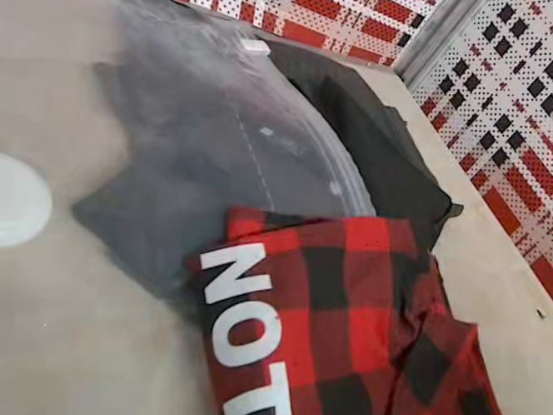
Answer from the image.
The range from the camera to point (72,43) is 46.2 centimetres.
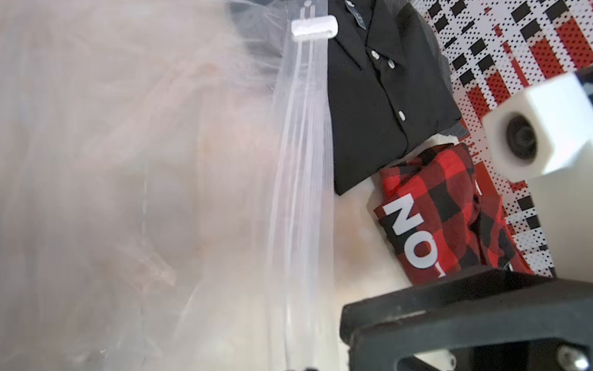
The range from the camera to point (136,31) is 24.7 centimetres.
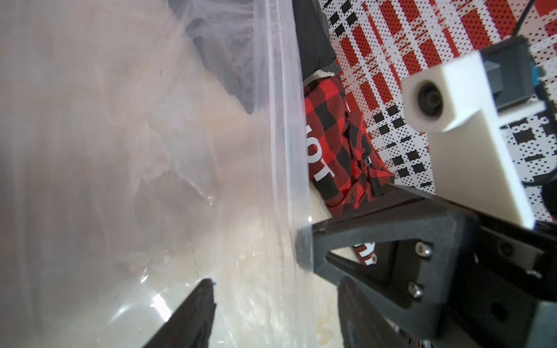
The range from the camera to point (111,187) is 15.5 centimetres.
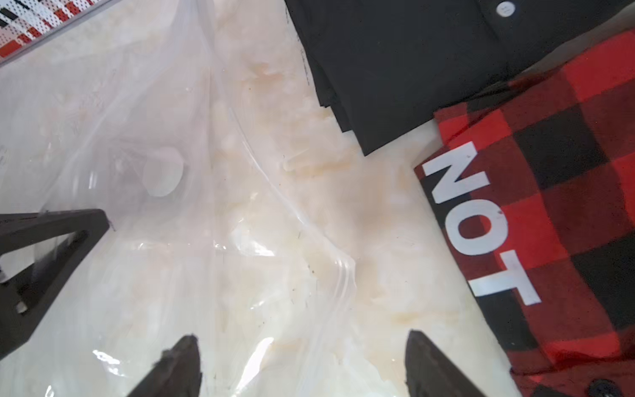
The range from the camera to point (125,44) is 40.6 centimetres.
